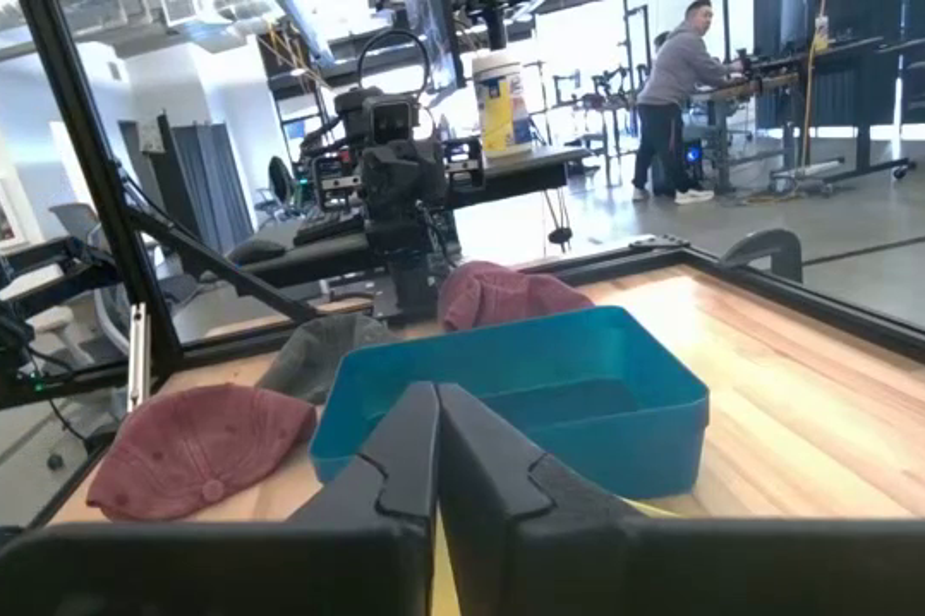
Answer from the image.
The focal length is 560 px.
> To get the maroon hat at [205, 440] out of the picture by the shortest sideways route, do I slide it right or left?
Left
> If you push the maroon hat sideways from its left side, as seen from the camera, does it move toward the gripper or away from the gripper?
Toward the gripper
